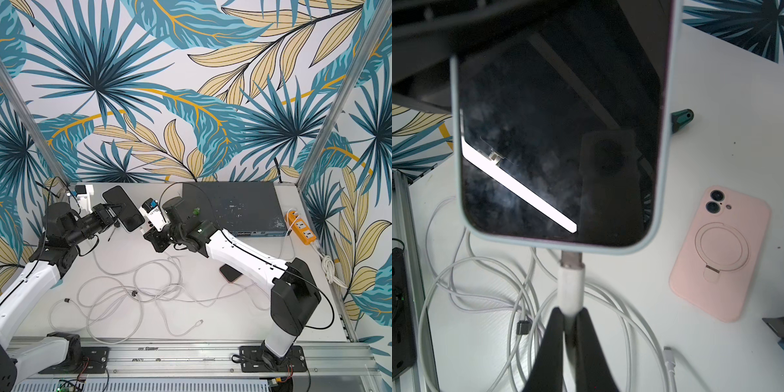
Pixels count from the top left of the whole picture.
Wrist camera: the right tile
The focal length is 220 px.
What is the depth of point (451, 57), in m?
0.07
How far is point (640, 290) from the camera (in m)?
0.29
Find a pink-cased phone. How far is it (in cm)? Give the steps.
Position in the image: (721, 254)
Opposite edges: (700, 308), (739, 192)
Span in the image = √((739 - 700)² + (308 - 192)²) = 122 px
True span ≈ 15.4 cm
Distance from the camera = focal length × true span / span in the image = 220 × 15.4 / 122 = 27.8 cm
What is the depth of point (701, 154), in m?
0.34
